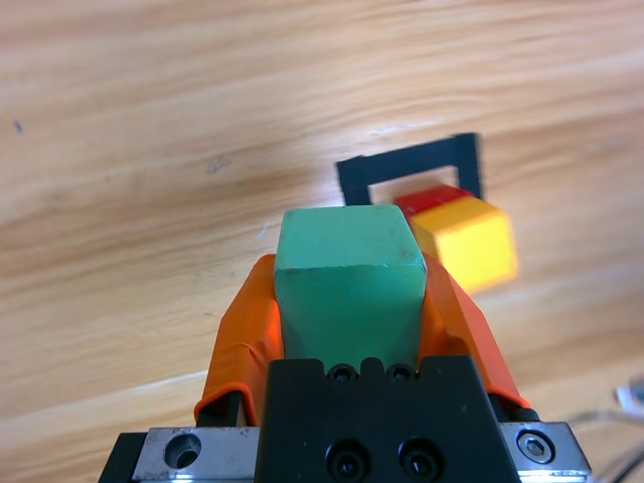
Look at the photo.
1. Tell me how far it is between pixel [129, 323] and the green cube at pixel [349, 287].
233 mm
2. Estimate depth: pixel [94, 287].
274 mm
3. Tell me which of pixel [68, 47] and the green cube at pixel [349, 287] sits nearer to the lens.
the green cube at pixel [349, 287]
